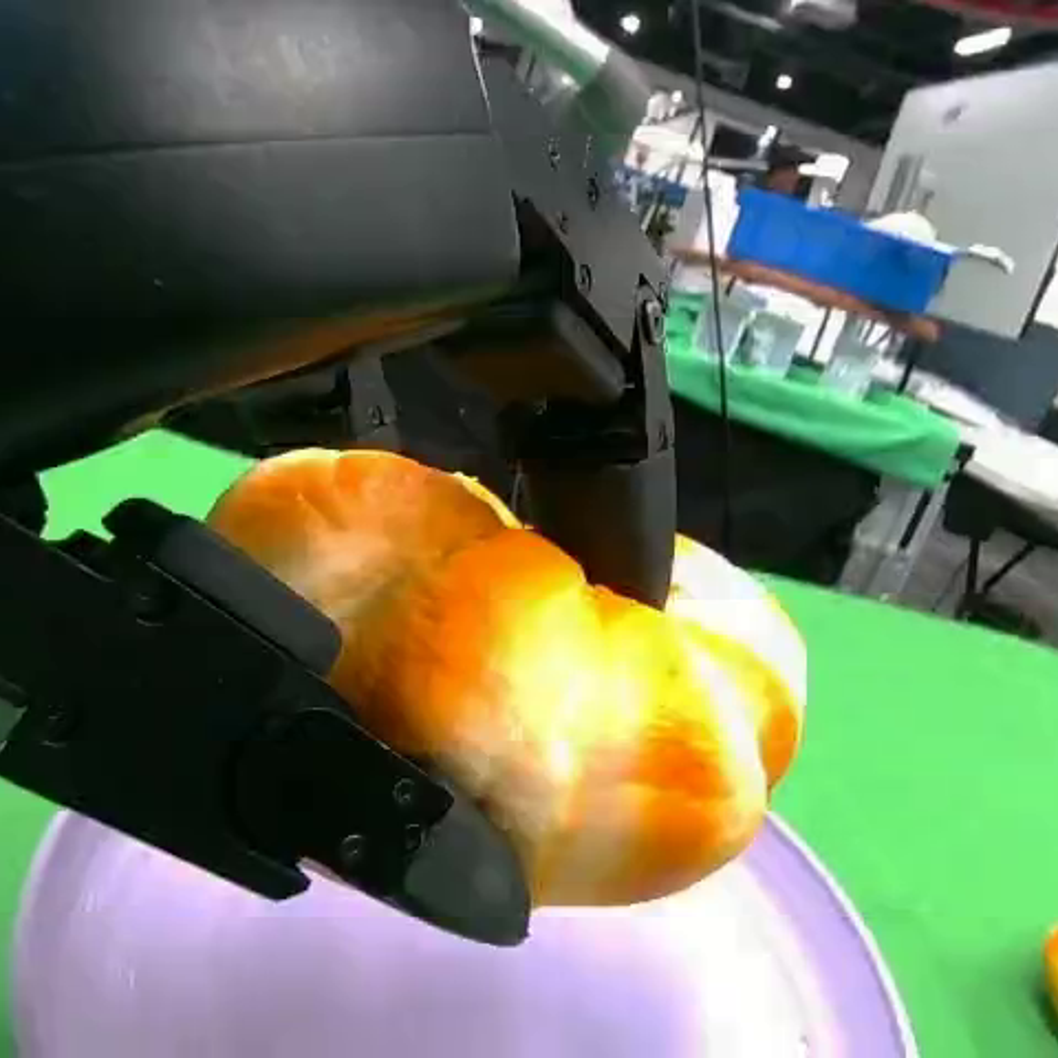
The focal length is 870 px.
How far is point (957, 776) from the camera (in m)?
0.371
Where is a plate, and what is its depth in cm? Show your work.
Pixel: (195, 970)
Edges: (14, 936), (865, 936)
Size in the image = 865 - 14 = 851 px
True size ≈ 19.2 cm
Distance = focal length · true size / size in the image = 870 · 19.2 / 851 = 19.6 cm
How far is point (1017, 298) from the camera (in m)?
1.116
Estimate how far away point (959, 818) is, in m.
0.339
